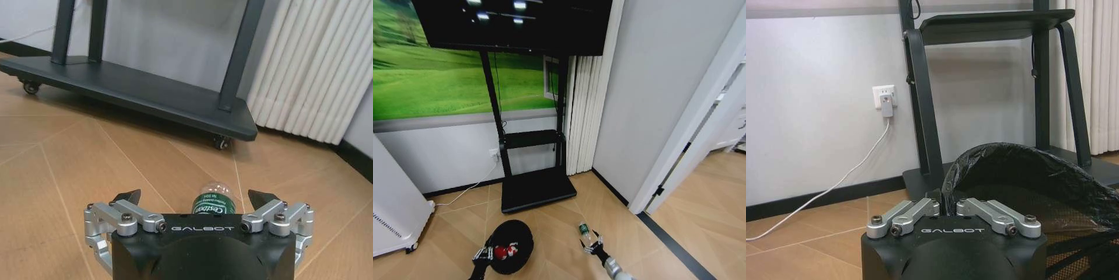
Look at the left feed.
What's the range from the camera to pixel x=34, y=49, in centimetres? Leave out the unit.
99.5
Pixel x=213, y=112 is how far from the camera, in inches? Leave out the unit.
24.0
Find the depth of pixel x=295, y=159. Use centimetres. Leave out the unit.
69.8
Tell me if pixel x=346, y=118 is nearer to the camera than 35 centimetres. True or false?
false
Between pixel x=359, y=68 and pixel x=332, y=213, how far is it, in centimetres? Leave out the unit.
53.8
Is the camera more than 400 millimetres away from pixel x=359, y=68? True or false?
true
